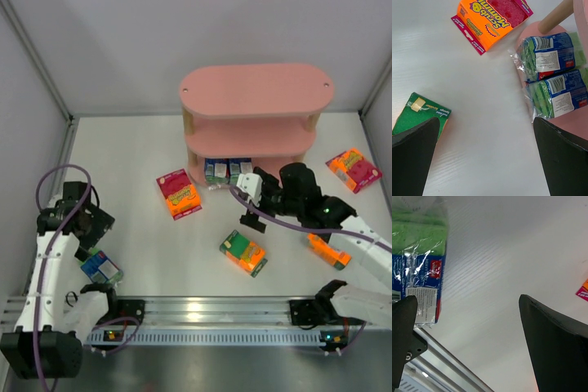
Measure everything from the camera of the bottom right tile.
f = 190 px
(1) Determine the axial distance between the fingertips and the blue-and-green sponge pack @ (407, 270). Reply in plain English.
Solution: In the gripper's forward direction, the gap from the tips to the blue-and-green sponge pack @ (407, 270) measures 1.9 inches.
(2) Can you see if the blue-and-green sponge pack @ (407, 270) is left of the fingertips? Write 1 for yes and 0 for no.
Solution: 1
